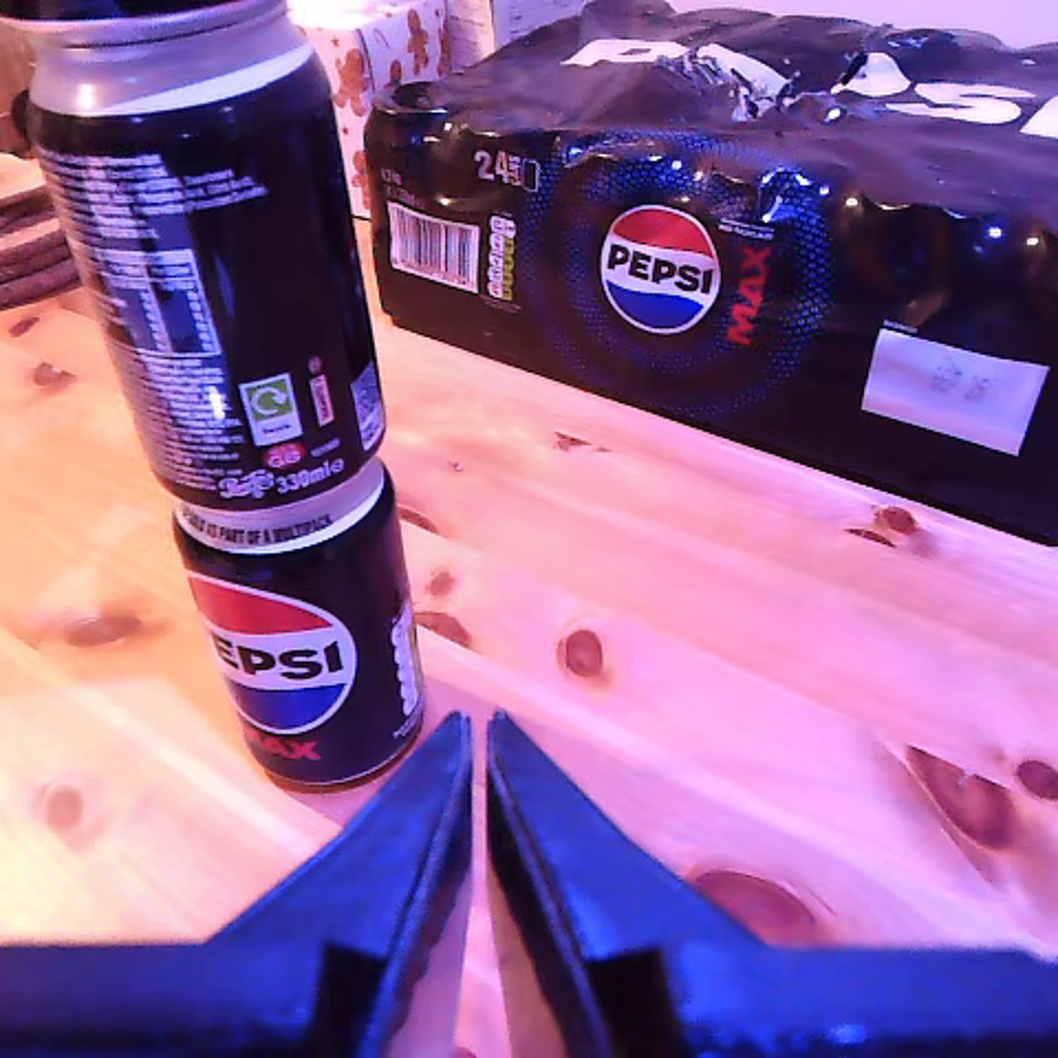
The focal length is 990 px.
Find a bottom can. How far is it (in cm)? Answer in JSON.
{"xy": [307, 618], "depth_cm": 27.9}
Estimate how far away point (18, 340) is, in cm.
59.5
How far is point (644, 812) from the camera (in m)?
0.315
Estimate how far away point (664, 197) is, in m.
0.429
